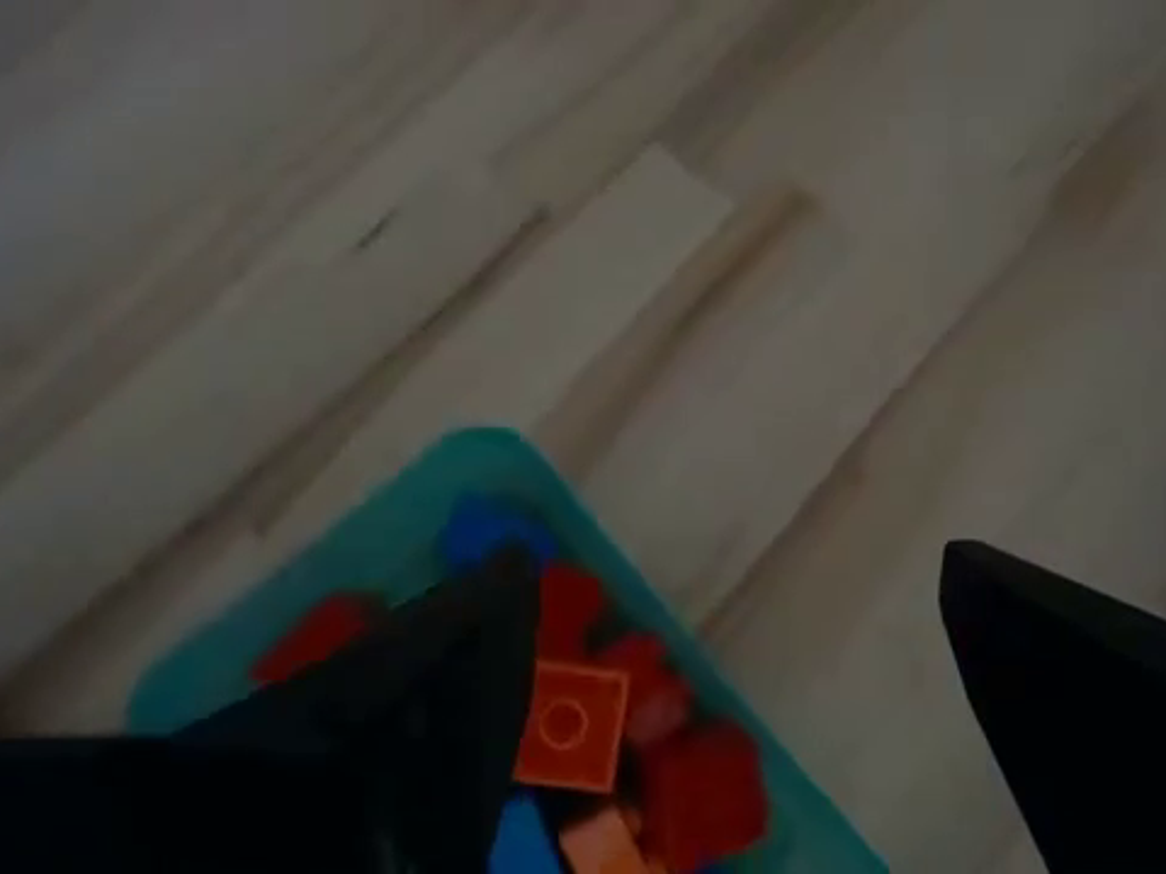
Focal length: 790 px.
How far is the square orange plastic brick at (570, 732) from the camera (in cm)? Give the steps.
Actual span ≈ 3.2 cm
Endpoints: (562, 786), (581, 666)
Span in the image = √((581 − 562)² + (786 − 666)²) = 121 px
Distance from the camera = focal length × actual span / span in the image = 790 × 3.2 / 121 = 20.9 cm
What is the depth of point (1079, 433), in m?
0.31
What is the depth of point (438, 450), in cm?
21.7
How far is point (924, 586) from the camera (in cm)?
29.2
